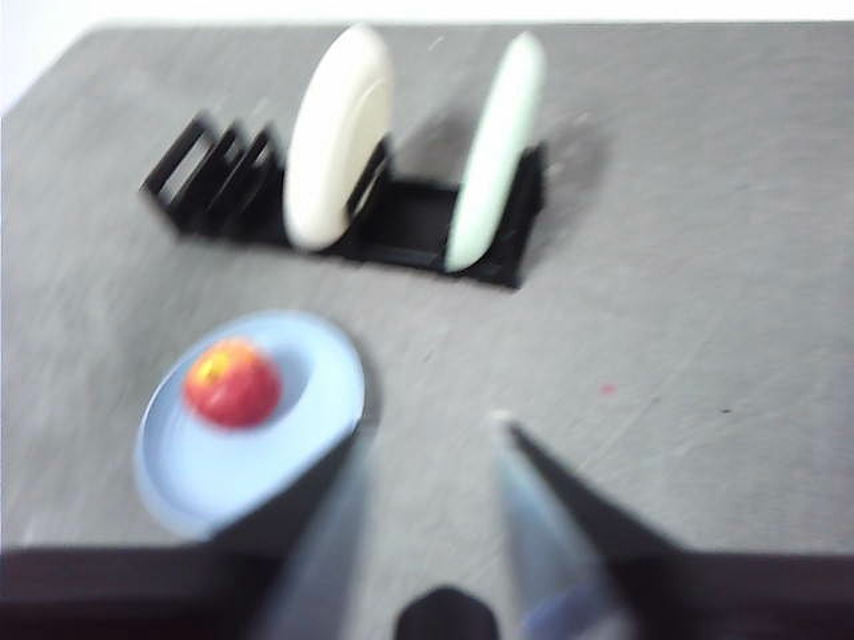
From where the picture was taken, the apple at column 232, row 386 is about 48.1 cm away.
The apple at column 232, row 386 measures 7.3 cm across.
